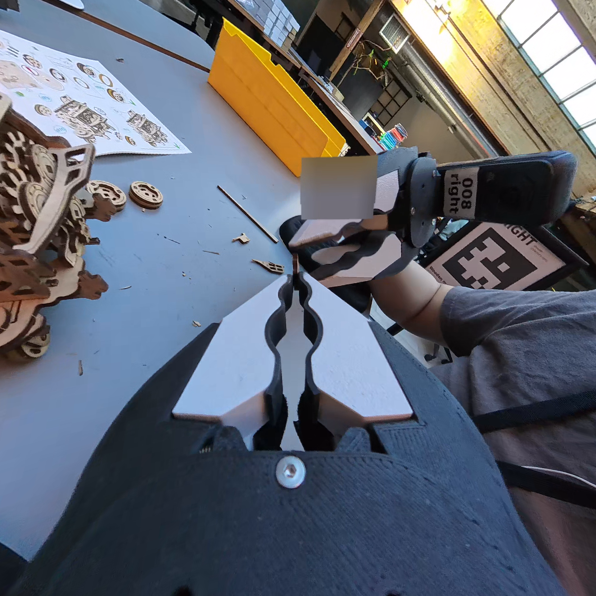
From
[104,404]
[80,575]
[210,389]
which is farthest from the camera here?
[104,404]

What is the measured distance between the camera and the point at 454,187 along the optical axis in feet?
0.685

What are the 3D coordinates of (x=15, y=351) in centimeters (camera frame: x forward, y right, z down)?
(11.4, -12.9, 2.4)

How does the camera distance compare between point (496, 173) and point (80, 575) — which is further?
point (496, 173)

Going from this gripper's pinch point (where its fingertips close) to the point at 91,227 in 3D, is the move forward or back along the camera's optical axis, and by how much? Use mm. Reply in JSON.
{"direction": "forward", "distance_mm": 32}

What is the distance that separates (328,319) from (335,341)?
13mm

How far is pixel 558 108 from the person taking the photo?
489.1 centimetres

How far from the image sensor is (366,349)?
0.274ft

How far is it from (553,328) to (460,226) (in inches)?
130.69

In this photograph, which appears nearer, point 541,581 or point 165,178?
point 541,581

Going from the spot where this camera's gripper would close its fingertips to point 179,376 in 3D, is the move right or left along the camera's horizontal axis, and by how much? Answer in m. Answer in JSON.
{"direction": "left", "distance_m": 0.035}

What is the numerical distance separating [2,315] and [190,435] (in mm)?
110

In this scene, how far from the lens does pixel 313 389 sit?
2.80 inches

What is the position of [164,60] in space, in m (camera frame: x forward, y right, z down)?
(0.435, -0.232, -0.414)

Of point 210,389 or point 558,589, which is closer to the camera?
point 558,589

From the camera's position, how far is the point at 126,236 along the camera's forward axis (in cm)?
19.9

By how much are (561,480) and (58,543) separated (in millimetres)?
307

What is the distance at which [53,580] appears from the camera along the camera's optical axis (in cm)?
3.8

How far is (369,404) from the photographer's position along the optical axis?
0.219ft

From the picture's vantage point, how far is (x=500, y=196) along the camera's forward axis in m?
0.179

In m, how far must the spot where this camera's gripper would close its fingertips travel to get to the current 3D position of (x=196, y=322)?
0.098

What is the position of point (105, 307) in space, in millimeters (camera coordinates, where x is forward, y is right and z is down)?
(162, -125, 6)

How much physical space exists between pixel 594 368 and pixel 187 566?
1.142ft

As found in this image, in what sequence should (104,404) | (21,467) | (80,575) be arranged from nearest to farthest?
(80,575), (21,467), (104,404)

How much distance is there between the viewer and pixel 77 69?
271mm

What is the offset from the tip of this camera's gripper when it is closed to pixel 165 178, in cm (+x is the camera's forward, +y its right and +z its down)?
(11.6, -14.2, -11.4)

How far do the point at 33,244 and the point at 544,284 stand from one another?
2.894ft
